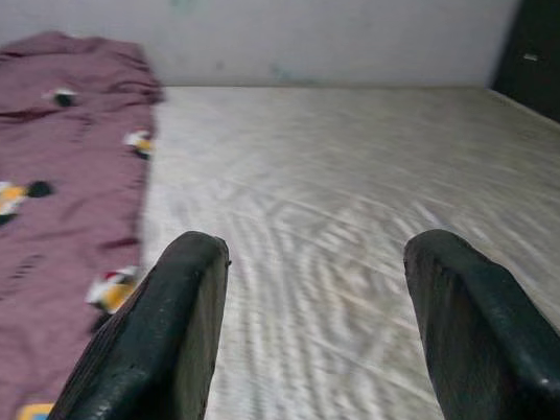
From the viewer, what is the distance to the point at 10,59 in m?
1.143

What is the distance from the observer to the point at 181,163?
3.074ft

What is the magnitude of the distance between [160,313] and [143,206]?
76.0cm

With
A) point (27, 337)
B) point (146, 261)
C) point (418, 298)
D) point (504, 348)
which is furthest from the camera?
point (146, 261)

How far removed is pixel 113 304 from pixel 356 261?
1.236ft

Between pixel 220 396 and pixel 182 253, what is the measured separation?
452 millimetres

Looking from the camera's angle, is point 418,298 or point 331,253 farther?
point 331,253

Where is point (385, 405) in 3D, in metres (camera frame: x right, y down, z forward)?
(0.122, 0.228, 0.487)

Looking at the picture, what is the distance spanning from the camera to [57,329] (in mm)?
517

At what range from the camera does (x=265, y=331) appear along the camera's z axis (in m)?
0.566

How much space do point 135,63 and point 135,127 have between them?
0.326 meters

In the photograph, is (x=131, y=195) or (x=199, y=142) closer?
(x=131, y=195)

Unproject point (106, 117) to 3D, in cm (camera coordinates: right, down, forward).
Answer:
(-41.8, -22.2, 102.7)

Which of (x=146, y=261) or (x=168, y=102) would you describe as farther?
(x=168, y=102)

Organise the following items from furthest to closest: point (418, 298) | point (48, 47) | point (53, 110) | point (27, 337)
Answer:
point (48, 47)
point (53, 110)
point (27, 337)
point (418, 298)

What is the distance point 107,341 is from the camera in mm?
62

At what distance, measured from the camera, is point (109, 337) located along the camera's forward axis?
63 mm

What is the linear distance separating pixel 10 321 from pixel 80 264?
11.8 centimetres

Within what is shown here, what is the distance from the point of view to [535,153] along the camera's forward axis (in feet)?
3.739

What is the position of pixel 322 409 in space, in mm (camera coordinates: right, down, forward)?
(48, 228, 480)

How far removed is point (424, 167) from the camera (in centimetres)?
101.1

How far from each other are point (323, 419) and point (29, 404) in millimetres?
306

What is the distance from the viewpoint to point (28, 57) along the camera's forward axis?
114.5 cm
